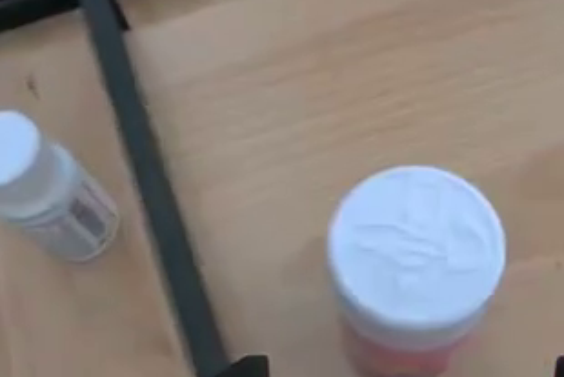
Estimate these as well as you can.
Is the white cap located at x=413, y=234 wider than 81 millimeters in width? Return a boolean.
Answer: False
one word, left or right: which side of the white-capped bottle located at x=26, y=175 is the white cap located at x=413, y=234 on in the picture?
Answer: Right.
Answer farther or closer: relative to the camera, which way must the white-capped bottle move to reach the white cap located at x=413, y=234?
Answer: Closer.
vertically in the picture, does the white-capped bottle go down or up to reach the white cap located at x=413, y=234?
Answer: Down.
